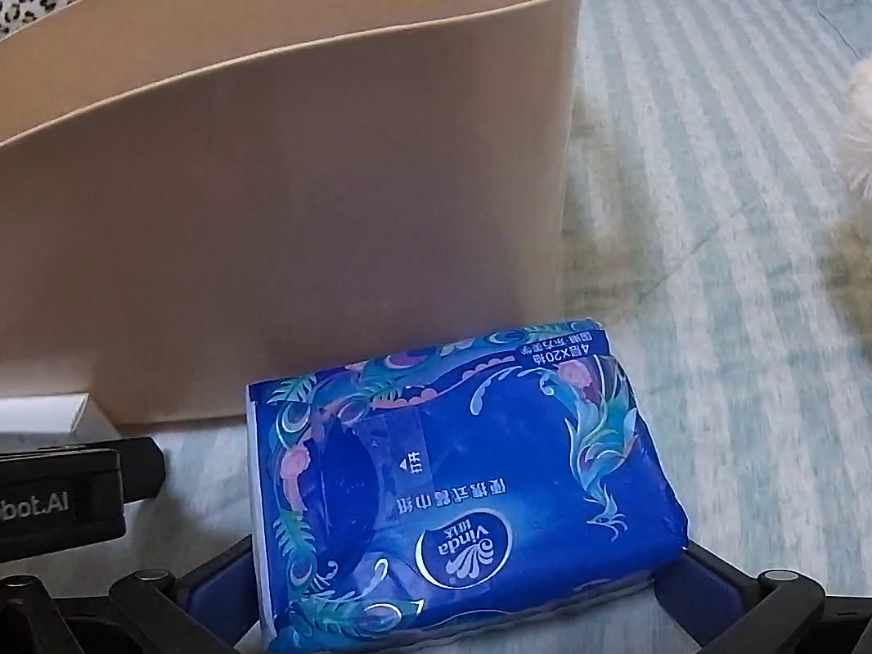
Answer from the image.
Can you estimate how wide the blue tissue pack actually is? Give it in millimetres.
81 mm
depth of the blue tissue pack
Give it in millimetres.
114 mm
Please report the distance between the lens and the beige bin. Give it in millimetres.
106 mm
